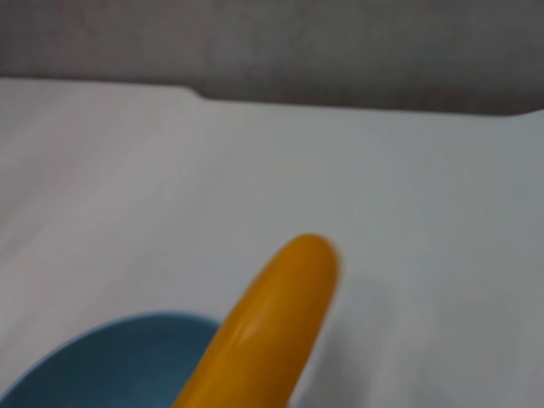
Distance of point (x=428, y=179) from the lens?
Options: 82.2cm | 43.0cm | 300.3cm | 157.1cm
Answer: 43.0cm
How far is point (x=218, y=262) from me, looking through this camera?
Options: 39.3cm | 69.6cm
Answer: 39.3cm
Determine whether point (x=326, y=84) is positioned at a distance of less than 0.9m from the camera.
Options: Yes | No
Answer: Yes
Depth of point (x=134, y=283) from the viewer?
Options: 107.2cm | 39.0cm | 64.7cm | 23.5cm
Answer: 39.0cm
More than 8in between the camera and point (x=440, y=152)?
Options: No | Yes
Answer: Yes
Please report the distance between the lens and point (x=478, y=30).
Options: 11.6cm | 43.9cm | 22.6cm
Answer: 43.9cm
